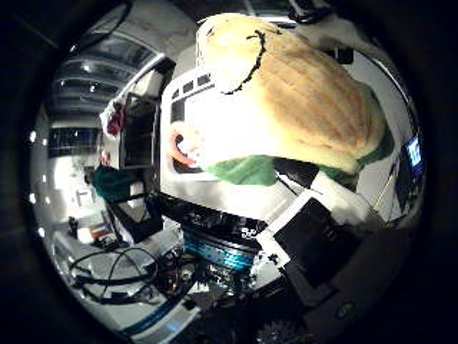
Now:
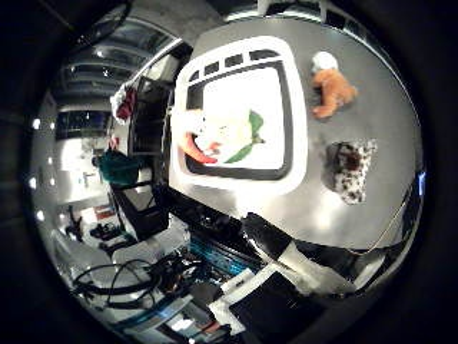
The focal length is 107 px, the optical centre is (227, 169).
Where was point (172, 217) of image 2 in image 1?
[165, 218]
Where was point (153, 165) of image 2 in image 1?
[144, 178]
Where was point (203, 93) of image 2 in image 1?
[185, 106]
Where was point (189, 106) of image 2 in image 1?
[172, 119]
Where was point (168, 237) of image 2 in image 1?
[163, 236]
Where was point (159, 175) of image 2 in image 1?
[151, 187]
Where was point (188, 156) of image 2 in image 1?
[175, 161]
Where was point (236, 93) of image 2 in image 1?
[211, 105]
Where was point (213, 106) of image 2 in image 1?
[193, 118]
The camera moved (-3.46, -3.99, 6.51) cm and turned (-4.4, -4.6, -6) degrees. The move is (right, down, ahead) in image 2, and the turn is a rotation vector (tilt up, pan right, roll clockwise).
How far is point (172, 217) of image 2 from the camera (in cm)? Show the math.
Match in image 1: (165, 218)
Lens distortion: too large to triangulate
Depth ≈ 45.2 cm
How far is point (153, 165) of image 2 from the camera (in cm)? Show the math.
Match in image 1: (144, 178)
Lens distortion: too large to triangulate
Depth ≈ 182.2 cm
